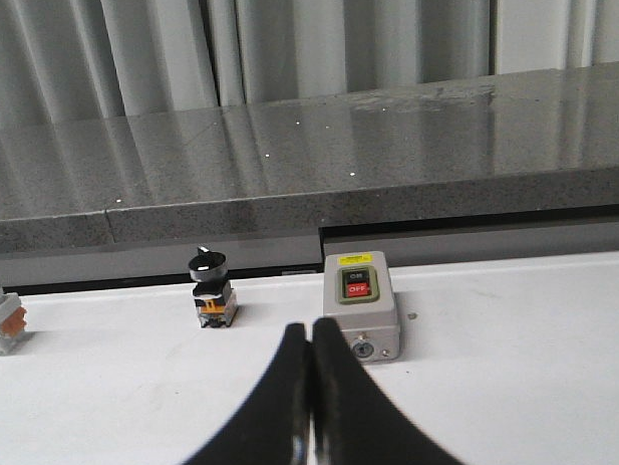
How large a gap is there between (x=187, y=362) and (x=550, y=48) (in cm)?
98.4

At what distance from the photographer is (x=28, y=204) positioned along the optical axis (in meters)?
0.579

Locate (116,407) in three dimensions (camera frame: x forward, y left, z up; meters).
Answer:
(0.390, 0.150, -0.136)

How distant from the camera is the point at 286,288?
0.523m

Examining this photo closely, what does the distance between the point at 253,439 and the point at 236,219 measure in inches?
17.96

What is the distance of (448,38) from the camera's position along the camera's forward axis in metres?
1.067

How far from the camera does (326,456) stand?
0.075 meters

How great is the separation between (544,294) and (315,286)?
21.8 centimetres

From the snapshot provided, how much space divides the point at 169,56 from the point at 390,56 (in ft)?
1.619

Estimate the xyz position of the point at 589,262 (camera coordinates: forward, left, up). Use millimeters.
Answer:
(500, -279, -30)

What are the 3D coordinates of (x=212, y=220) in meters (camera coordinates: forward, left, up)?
(0.520, 0.103, 0.013)

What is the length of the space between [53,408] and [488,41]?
102.7 cm

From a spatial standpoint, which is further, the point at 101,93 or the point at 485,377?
the point at 101,93

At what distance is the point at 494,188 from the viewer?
485mm

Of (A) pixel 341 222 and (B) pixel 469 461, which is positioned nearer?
(B) pixel 469 461

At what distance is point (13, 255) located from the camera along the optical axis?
1.833 ft

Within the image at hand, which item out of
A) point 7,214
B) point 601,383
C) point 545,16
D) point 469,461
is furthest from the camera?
point 545,16

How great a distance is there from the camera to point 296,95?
3.797 feet

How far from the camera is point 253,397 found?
8.1 cm

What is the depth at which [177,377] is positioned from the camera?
0.414 meters

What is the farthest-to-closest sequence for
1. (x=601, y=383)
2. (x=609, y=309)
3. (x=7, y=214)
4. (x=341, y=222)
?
(x=7, y=214)
(x=341, y=222)
(x=609, y=309)
(x=601, y=383)

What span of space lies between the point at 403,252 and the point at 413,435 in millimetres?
473

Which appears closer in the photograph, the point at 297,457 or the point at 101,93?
the point at 297,457
